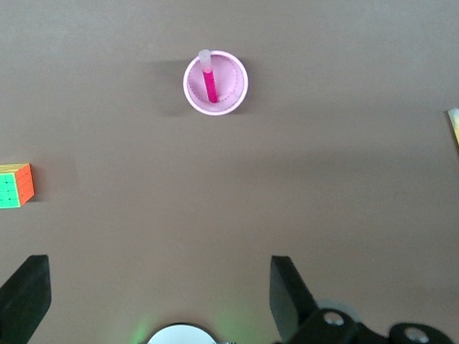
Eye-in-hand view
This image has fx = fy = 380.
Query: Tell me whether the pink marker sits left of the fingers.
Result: no
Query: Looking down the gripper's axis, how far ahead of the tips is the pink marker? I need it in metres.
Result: 0.355 m
